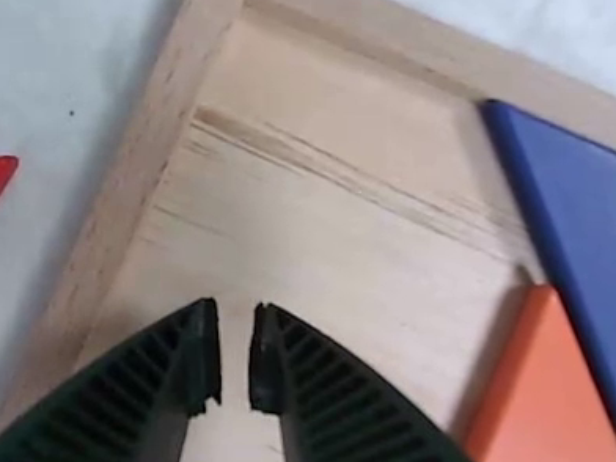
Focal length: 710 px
How far are the tray @ column 157, row 107 and the spot at column 219, row 98 from each other?
0.5 inches.
Looking at this photo, what's the depth of the spot at column 492, row 173?
[A] 9.0 inches
[B] 5.6 inches
[B] 5.6 inches
The tray @ column 157, row 107 is less than 3.8 inches from camera, true?
[A] Yes
[B] No
[B] No
What depth does the camera see the spot at column 484, row 107 at?
[A] 5.6 inches
[B] 3.7 inches
[C] 8.5 inches
[A] 5.6 inches
If you measured straight from the spot at column 484, row 107 to the spot at column 11, row 170 with a ruler, what would you get?
[A] 2.4 inches
[B] 1.6 inches
[C] 1.1 inches
[D] 3.7 inches
[D] 3.7 inches
Where along the depth axis is the spot at column 599, row 352, counting from the camera?
[A] 3.4 inches
[B] 9.2 inches
[C] 5.6 inches
[C] 5.6 inches
distance camera the spot at column 219, row 98
[A] 10.8 inches
[B] 5.3 inches
[C] 3.7 inches
[D] 7.6 inches
[B] 5.3 inches
